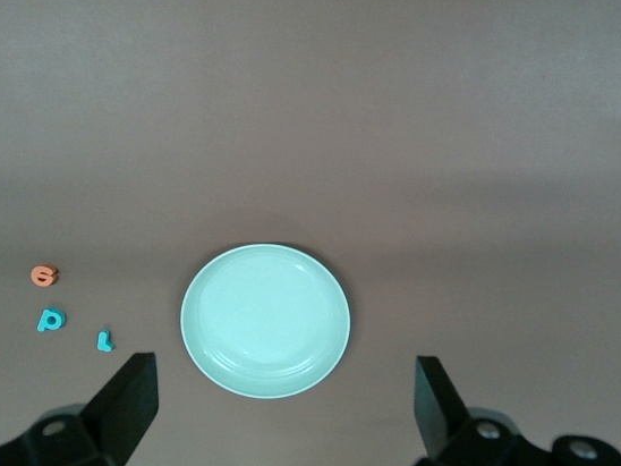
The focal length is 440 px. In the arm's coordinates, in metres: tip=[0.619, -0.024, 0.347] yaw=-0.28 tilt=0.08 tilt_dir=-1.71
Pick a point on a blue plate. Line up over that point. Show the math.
Blue plate: pixel (264, 314)
Going straight down, the gripper lands at: (303, 200)
Error right in the image ~ -0.049 m
Error up in the image ~ -0.140 m
Image right, in the arm's axes = (cos(yaw), sin(yaw)) = (cos(-0.28), sin(-0.28)) = (0.961, -0.276)
Image up, in the arm's axes = (-sin(yaw), cos(yaw)) = (0.276, 0.961)
Move = error right * image right + error up * image up = -0.049 * (0.961, -0.276) + (-0.140) * (0.276, 0.961) = (-0.086, -0.121) m
Goal = tip + move = (0.619, -0.024) + (-0.086, -0.121) = (0.533, -0.145) m
Distance to move = sqrt((-0.086)**2 + (-0.121)**2) = 0.148 m
Lined up before the move (within 0.02 m)? 0.148 >= 0.02, so no
